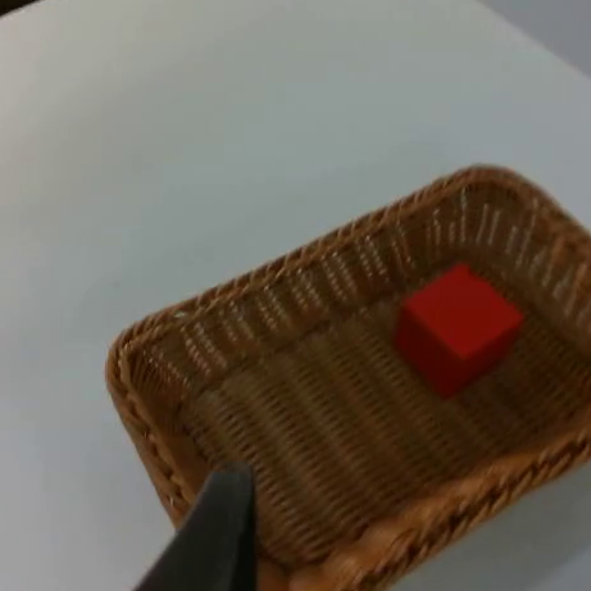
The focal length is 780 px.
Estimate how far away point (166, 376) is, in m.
0.454
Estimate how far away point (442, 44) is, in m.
0.654
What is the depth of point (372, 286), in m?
0.494
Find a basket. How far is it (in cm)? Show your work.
Pixel: (394, 390)
Edge pixels: (333, 232), (472, 528)
Apparent size = sqrt((472 - 333)^2 + (528 - 232)^2) = 327 px
True size ≈ 18.6 cm
Depth = focal length * true size / apparent size = 780 * 18.6 / 327 = 44.4 cm
